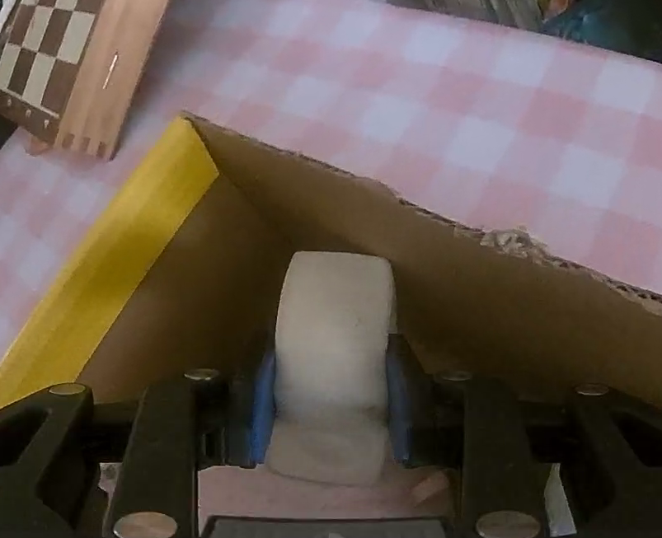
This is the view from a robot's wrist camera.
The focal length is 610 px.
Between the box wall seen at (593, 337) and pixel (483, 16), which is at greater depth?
Pixel (483, 16)
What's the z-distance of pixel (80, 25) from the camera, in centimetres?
31.7 centimetres
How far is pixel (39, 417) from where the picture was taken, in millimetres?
83 millimetres
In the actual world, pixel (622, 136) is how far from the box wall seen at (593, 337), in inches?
6.1 inches
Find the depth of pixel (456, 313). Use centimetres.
15.6 centimetres
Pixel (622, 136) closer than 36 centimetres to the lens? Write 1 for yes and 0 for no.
1
